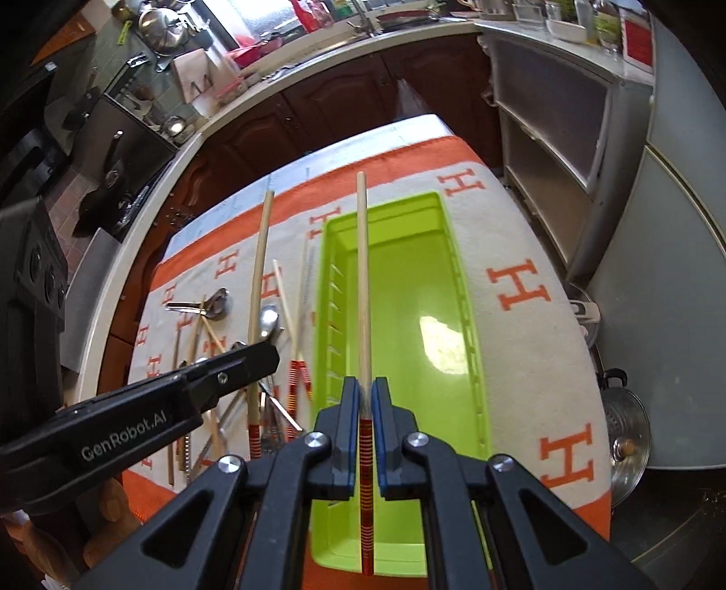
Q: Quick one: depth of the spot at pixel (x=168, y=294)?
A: About 0.436 metres
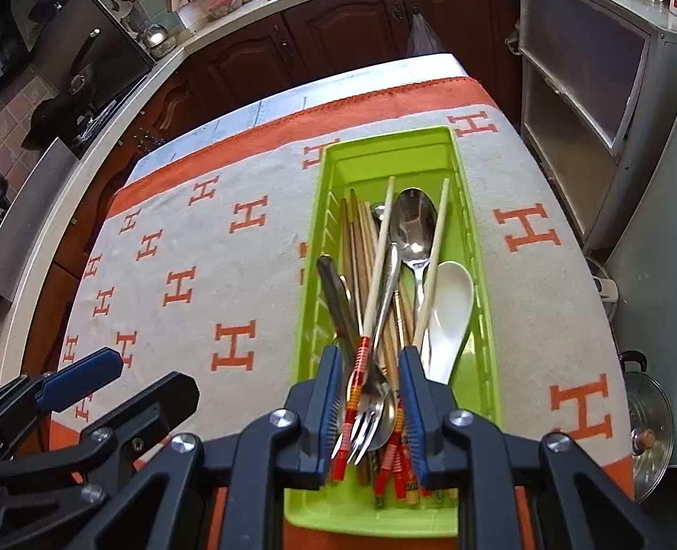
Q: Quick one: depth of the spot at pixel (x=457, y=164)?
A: About 0.234 metres
